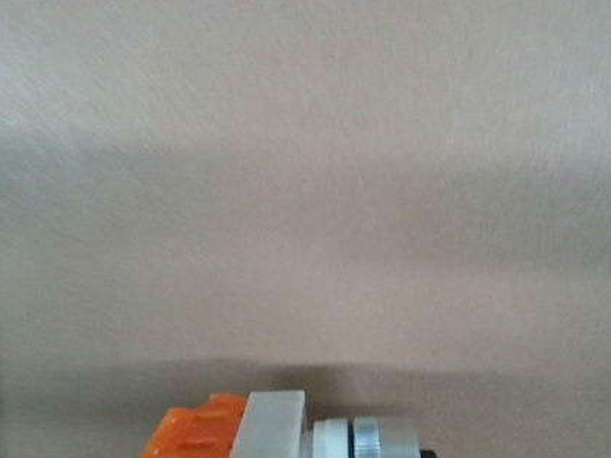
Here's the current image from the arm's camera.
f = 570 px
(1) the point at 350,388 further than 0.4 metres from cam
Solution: No.
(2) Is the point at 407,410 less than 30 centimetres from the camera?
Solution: Yes.
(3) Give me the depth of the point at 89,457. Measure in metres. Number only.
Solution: 0.183
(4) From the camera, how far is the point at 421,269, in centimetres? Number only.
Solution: 17.0
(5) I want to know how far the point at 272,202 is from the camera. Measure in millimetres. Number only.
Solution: 170
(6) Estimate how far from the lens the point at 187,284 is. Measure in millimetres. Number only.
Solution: 174
